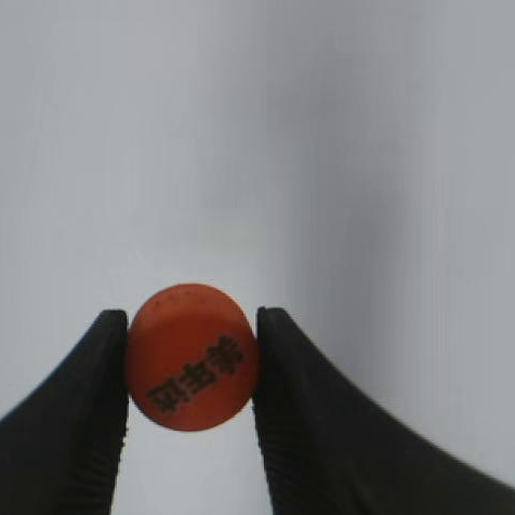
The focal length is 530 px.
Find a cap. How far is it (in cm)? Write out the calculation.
Pixel: (192, 357)
Edges: (192, 284), (192, 431)
Size in the image = 431 - 284 = 147 px
True size ~ 3.0 cm
Distance from the camera = focal length * true size / size in the image = 530 * 3.0 / 147 = 10.8 cm
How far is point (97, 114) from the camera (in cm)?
32.2
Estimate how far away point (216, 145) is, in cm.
31.5
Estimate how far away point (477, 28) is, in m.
0.30
